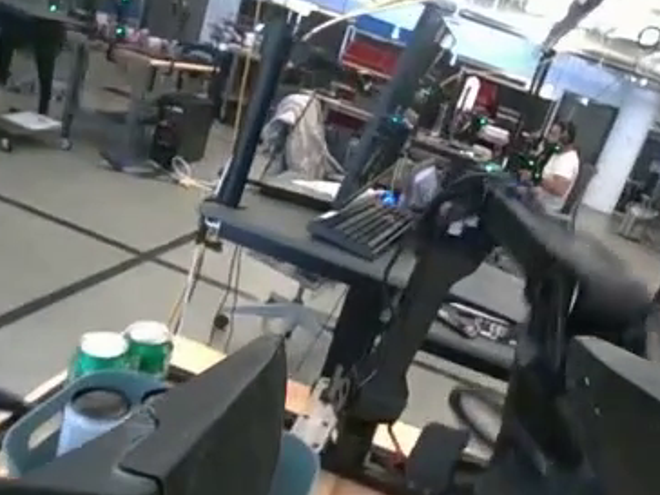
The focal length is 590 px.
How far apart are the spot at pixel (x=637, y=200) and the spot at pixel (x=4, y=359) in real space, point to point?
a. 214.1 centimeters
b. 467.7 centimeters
b
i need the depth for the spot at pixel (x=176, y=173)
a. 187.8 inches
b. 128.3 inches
a
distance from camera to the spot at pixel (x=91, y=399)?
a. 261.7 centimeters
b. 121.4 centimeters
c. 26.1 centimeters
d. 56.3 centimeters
d
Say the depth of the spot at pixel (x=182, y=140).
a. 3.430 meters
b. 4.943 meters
b
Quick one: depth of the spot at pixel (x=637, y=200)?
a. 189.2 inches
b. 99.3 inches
a
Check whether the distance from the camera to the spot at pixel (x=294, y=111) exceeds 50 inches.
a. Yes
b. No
a
